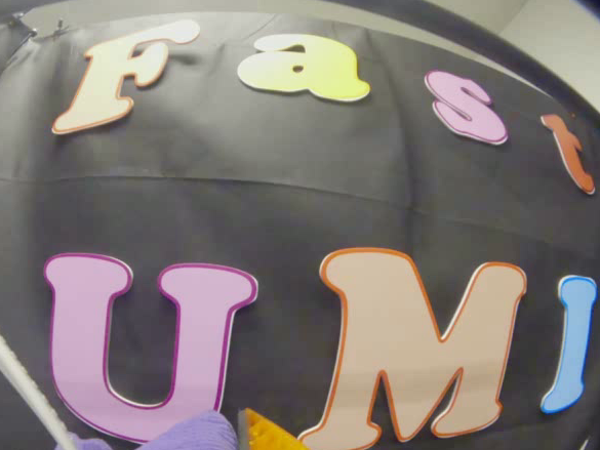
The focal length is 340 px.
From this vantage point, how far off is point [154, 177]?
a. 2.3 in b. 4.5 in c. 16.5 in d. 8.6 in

c. 16.5 in

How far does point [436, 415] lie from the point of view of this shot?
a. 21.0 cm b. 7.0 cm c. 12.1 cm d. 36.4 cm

d. 36.4 cm

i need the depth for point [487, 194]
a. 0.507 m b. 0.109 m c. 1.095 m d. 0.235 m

a. 0.507 m

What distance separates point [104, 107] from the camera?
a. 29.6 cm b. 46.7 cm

b. 46.7 cm

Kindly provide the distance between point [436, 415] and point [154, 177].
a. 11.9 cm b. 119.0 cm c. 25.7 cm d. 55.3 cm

d. 55.3 cm

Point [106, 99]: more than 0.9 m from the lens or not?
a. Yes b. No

b. No

